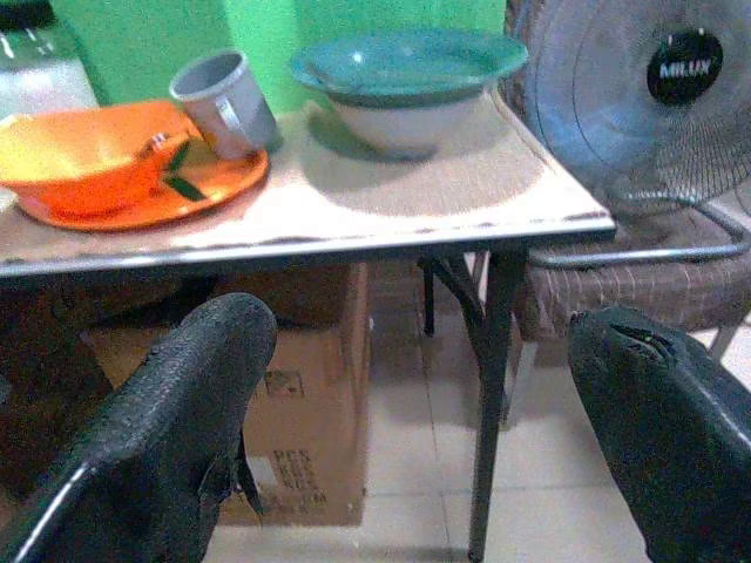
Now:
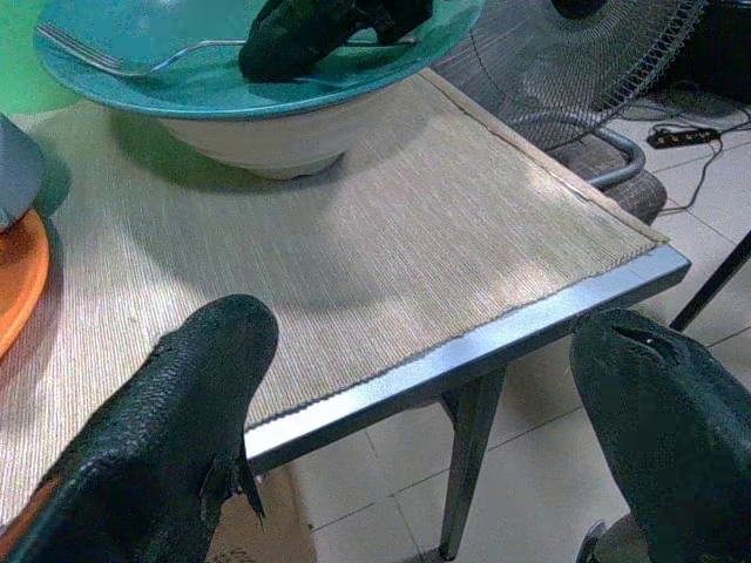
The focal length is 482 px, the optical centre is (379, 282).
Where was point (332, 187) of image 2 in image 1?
[420, 166]
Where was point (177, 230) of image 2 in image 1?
[329, 170]
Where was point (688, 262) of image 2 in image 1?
[612, 224]
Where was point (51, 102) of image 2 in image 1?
[284, 109]
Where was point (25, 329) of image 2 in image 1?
[247, 194]
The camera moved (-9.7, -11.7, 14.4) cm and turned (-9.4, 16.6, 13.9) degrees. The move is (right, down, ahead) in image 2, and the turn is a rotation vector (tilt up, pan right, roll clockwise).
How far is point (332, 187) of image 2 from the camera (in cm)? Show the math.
In image 1: (420, 166)
Lens distortion: small
With the camera's turn undone = (420, 166) rotated by (9.4, -16.6, -13.9) degrees = (236, 84)
Shift in y = 84 − 187 = -103 px
Pixels from centre = 84 − 282 = -198 px
Depth = (focal length × move down − pixels from centre × move ahead) / shift = (482 × (-11.7) − (-198) × 14.4) / (-103) = (-5639.4 − (-2851.2)) / (-103) = -2788.2 / (-103) = 27.1 cm
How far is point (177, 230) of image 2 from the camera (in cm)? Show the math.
In image 1: (329, 170)
Lens distortion: small
With the camera's turn undone = (329, 170) rotated by (9.4, -16.6, -13.9) degrees = (132, 105)
Shift in y = 105 − 230 = -125 px
Pixels from centre = 105 − 282 = -177 px
Depth = (focal length × move down − pixels from centre × move ahead) / shift = (482 × (-11.7) − (-177) × 14.4) / (-125) = (-5639.4 − (-2548.8)) / (-125) = -3090.6 / (-125) = 24.7 cm
